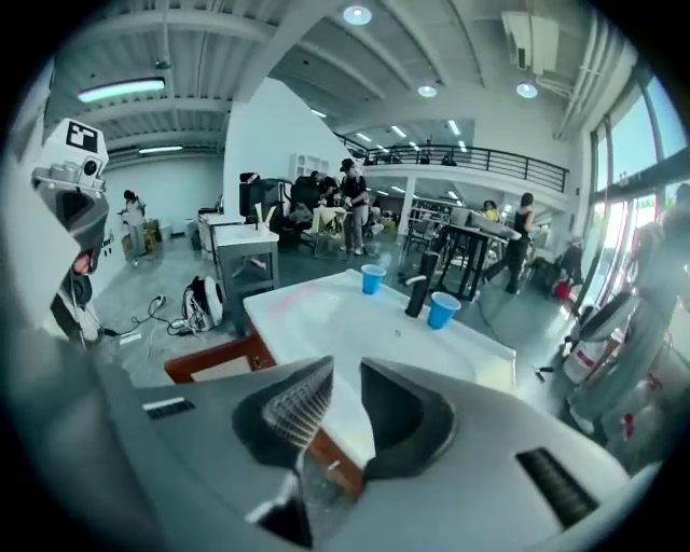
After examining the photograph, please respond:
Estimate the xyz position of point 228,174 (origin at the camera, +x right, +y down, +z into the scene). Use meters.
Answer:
(-1.870, -1.615, 1.957)

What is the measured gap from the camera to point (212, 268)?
2037 mm

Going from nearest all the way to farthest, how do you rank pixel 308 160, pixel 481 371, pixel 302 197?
pixel 481 371 → pixel 302 197 → pixel 308 160

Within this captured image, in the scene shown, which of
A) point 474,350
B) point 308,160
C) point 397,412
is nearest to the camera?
point 397,412

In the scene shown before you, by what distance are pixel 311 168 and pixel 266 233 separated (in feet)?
11.018

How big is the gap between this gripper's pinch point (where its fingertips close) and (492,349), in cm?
43.4

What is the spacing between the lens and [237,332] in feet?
3.645

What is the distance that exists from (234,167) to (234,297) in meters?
2.328

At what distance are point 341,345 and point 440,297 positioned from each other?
0.272 m

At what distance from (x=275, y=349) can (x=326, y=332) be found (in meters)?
0.110

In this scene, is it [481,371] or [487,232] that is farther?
[487,232]

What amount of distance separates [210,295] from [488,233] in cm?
222.5

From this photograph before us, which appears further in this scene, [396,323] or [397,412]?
[396,323]

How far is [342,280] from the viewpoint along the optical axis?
21.80 inches

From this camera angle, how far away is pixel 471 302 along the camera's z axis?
1.566m

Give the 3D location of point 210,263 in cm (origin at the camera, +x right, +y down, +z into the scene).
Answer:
(-223.0, -21.9, 219.4)

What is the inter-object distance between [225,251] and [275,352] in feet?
2.947

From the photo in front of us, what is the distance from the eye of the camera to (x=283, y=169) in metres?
3.012

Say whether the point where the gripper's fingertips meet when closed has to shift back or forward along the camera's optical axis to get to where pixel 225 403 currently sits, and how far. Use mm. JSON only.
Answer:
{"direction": "back", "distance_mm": 63}

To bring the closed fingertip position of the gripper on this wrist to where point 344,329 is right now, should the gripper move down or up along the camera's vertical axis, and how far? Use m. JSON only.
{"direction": "down", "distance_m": 0.065}

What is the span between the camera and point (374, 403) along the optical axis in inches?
3.46

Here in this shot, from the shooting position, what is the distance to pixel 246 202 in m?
2.293

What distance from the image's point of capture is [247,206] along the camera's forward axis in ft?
7.609

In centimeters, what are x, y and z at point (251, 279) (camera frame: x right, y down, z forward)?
(-72.5, 2.1, 112.9)

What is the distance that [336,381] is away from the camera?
23.3cm

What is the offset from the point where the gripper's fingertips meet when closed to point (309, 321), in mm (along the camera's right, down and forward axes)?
(-77, 48, 248)

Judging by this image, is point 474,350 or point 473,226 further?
point 473,226
